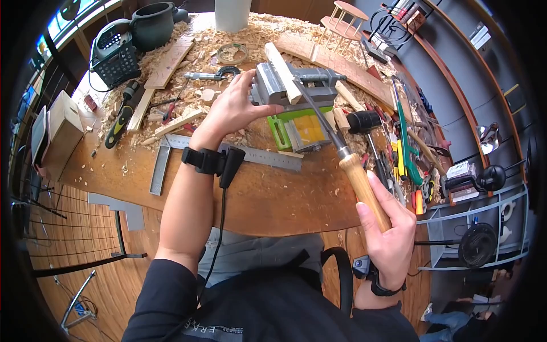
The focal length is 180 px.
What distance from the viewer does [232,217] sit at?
1.016ft

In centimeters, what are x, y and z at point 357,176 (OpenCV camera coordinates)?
(10.4, 0.8, 20.2)

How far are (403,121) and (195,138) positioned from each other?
0.574 meters

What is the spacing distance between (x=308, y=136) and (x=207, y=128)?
19.1 cm

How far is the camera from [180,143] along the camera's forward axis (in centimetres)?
31.2

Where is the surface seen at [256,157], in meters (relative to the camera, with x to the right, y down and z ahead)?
(-0.036, -0.025, 0.347)

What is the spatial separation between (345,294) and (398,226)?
42.2cm

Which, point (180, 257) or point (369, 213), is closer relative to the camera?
point (369, 213)

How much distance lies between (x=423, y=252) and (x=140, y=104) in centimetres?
242.8

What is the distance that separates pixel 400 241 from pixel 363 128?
299mm

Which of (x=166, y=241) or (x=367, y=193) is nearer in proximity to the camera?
(x=367, y=193)

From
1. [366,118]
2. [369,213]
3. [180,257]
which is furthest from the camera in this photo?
[366,118]

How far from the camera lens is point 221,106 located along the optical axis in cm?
24.9

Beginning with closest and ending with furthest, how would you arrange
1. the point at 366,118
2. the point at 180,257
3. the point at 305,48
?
the point at 180,257 < the point at 366,118 < the point at 305,48

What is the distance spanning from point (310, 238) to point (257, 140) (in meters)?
0.392

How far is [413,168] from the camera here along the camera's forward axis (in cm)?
40.0

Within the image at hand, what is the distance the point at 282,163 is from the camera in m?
0.356

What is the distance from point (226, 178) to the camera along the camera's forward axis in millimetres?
286

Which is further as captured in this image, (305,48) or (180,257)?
(305,48)

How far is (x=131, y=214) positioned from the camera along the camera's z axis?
2.485 feet

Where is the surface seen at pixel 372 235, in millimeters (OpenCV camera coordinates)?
(115, 77, 172)

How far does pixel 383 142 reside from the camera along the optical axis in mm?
440

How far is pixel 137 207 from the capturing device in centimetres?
79.5
